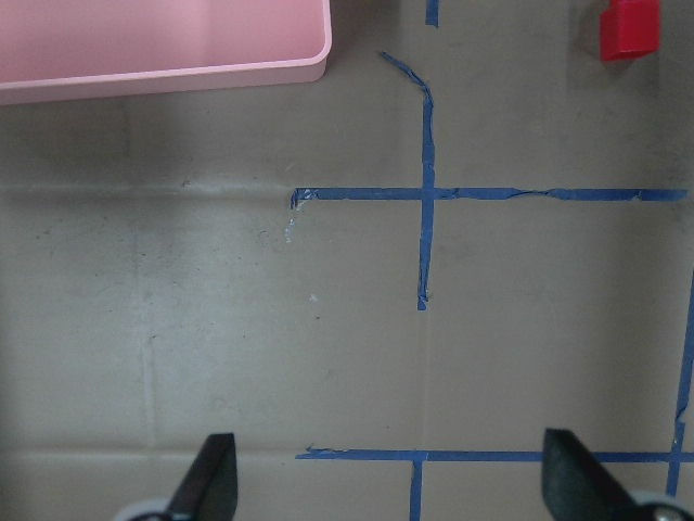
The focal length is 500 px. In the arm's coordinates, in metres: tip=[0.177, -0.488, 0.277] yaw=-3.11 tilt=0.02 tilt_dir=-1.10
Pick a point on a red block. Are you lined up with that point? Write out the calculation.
Red block: at (630, 26)
Going straight down, the gripper lands at: (366, 296)
Gap right in the picture ≈ 0.203 m
Gap up in the picture ≈ 0.208 m
Picture right, in the arm's axes = (cos(yaw), sin(yaw)) = (cos(-3.11), sin(-3.11)) = (-1.000, -0.032)
Picture up, in the arm's axes = (-sin(yaw), cos(yaw)) = (0.032, -1.000)
Move = gap right × picture right + gap up × picture up = 0.203 × (-1.000, -0.032) + 0.208 × (0.032, -1.000) = (-0.196, -0.214) m
Target = tip + move = (0.177, -0.488) + (-0.196, -0.214) = (-0.019, -0.702) m
Distance to move = √((-0.196)² + (-0.214)²) = 0.290 m
Lined up (within 0.02 m)? 0.290 ≥ 0.02, so no
